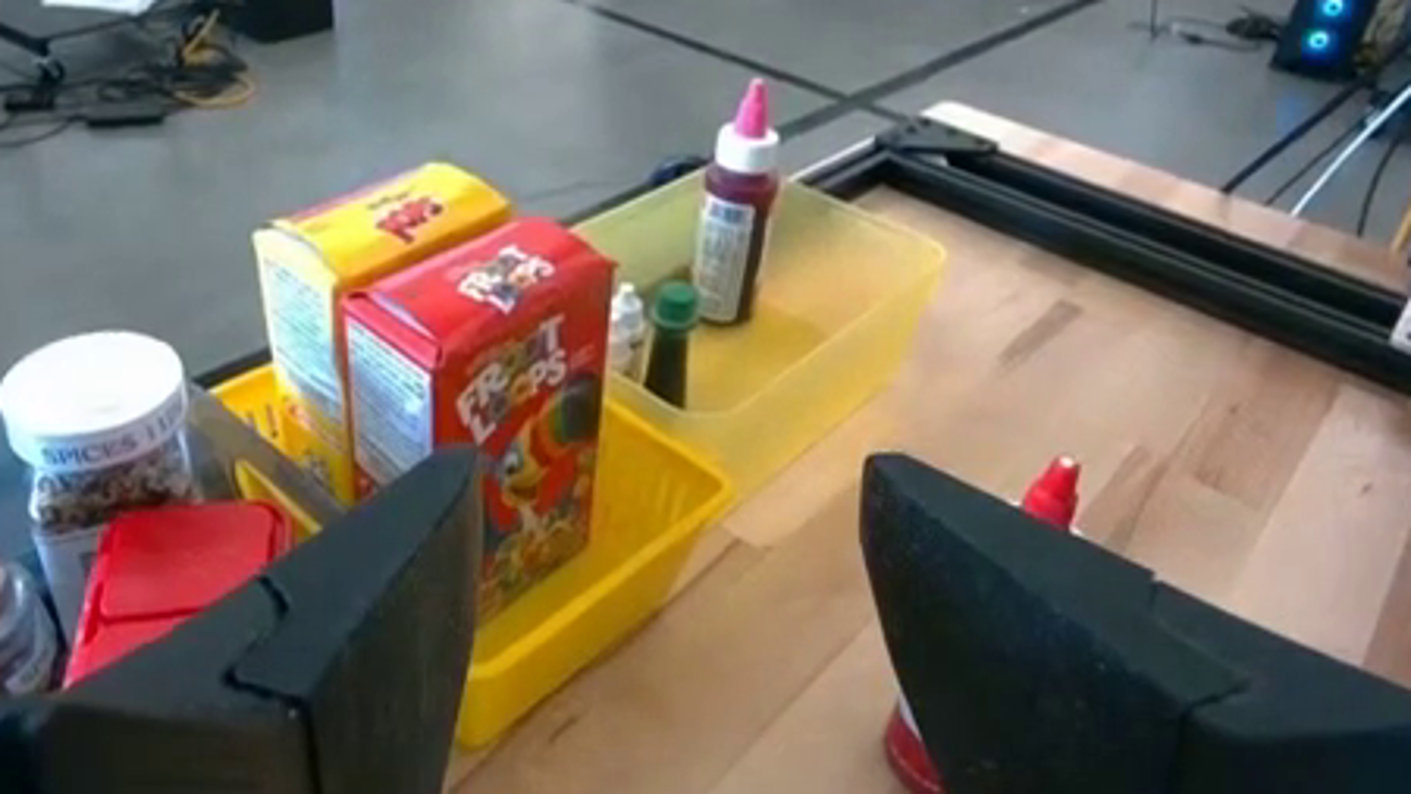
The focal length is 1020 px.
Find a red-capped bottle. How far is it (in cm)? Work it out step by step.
Position in the image: (738, 205)
Endpoints: (721, 320), (757, 78)
Apparent size = √((757 - 721)² + (320 - 78)²) = 245 px
Physical size ≈ 11.6 cm
Distance from the camera = focal length × physical size / apparent size = 1020 × 11.6 / 245 = 48.3 cm
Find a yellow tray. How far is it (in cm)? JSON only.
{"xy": [660, 488], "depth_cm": 34.3}
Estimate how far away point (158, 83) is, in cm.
279.2
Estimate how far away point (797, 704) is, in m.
0.324
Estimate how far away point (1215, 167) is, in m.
2.807
